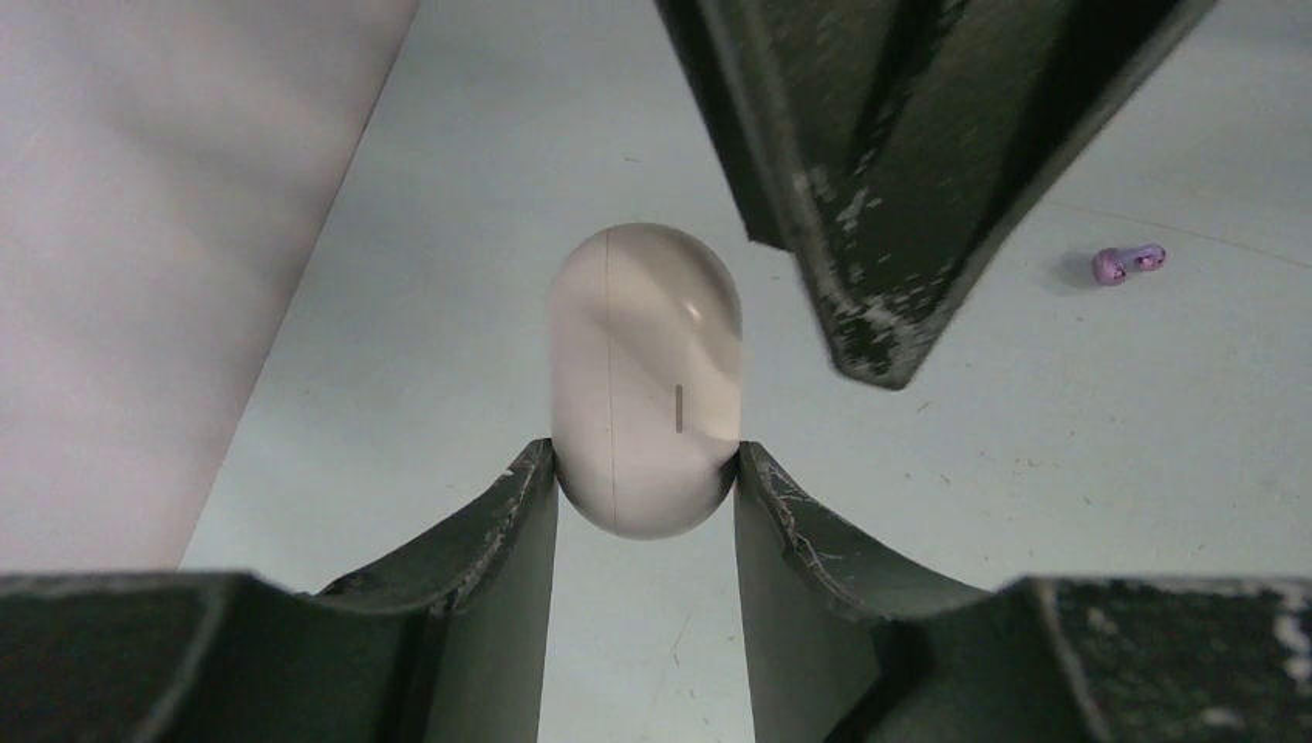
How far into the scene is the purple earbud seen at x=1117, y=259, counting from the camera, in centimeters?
31.2 centimeters

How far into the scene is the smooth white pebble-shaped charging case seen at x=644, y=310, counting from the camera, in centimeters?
12.3 centimeters

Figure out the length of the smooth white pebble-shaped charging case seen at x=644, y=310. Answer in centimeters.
6.3 centimeters

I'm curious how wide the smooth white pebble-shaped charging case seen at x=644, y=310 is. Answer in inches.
1.5 inches

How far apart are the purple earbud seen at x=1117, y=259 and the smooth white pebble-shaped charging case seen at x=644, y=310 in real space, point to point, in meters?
0.292 meters

